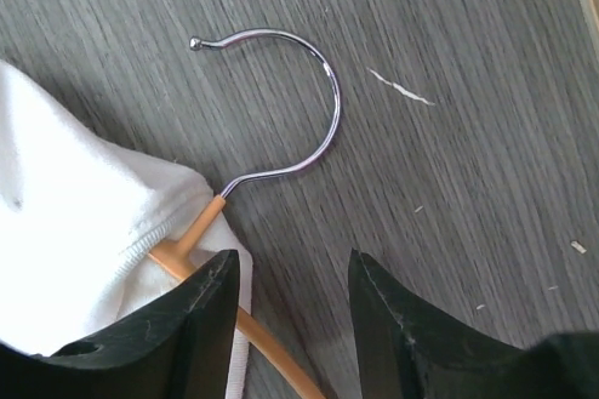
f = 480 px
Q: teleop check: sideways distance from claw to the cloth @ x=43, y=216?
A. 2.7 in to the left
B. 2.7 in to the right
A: A. 2.7 in to the left
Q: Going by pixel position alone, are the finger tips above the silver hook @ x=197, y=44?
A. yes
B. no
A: B. no
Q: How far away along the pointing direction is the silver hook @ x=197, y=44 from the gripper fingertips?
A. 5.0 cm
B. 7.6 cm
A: A. 5.0 cm
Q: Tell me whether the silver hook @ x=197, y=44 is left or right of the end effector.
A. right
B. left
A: B. left
